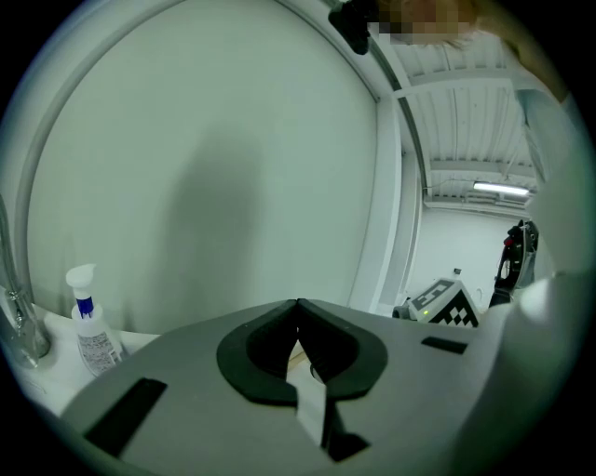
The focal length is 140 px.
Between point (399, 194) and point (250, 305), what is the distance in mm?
1200

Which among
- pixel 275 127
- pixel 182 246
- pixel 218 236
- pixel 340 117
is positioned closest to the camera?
pixel 182 246

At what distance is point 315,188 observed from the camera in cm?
55.7

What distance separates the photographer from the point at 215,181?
12.73 inches

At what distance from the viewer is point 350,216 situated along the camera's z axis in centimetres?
76.7

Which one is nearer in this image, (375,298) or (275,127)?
(275,127)

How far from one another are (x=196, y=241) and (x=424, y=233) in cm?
426.2

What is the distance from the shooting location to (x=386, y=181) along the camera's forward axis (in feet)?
2.882

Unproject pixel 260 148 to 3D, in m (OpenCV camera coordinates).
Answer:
(-0.115, -0.273, 0.387)

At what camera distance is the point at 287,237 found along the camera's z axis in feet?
1.637

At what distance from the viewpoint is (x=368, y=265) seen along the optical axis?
89.6 cm

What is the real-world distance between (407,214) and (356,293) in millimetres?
1330

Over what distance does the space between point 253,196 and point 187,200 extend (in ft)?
0.593

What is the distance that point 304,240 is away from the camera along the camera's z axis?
1.824 ft

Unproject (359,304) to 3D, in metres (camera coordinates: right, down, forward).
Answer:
(0.440, 0.484, 0.884)

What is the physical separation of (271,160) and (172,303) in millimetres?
509

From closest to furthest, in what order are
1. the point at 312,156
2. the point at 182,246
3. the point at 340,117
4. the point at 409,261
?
the point at 182,246, the point at 312,156, the point at 340,117, the point at 409,261

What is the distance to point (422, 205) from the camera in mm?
2664

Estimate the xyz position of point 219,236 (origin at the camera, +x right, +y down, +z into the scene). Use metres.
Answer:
(-0.210, 0.001, 0.350)

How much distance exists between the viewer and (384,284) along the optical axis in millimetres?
1575

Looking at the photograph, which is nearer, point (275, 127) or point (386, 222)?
point (275, 127)

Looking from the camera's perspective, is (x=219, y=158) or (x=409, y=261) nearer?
(x=219, y=158)

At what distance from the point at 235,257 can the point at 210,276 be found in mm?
86
